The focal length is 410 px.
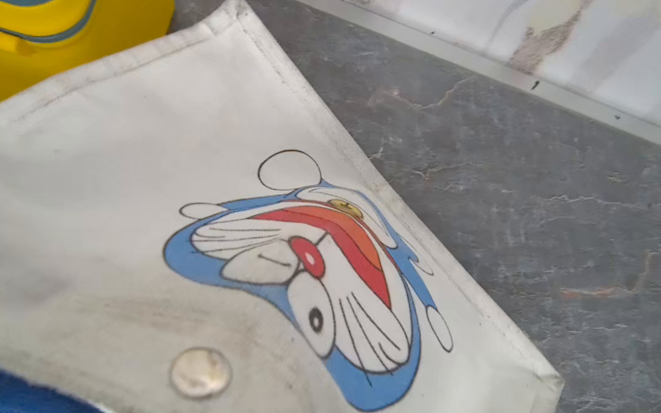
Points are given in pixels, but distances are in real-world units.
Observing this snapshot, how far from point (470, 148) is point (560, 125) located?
106 millimetres

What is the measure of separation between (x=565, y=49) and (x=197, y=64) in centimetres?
37.1

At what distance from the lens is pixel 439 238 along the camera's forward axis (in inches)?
14.65

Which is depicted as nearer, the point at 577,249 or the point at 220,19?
the point at 220,19

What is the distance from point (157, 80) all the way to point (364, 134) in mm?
208

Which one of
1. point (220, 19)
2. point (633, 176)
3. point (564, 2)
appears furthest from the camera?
point (633, 176)

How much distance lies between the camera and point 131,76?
0.214 m

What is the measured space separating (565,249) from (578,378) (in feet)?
0.351

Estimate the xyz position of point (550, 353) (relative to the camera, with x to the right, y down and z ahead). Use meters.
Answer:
(0.189, 0.120, 0.361)

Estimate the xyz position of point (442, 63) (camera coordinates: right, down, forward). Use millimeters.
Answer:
(111, -132, 432)

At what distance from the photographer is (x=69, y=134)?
155 mm

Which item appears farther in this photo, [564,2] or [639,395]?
[564,2]

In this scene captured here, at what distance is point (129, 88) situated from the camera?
0.206m

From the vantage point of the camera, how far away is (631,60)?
434 mm

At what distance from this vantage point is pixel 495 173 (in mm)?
405

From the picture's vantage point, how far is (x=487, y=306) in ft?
1.139

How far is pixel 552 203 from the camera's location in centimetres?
40.8
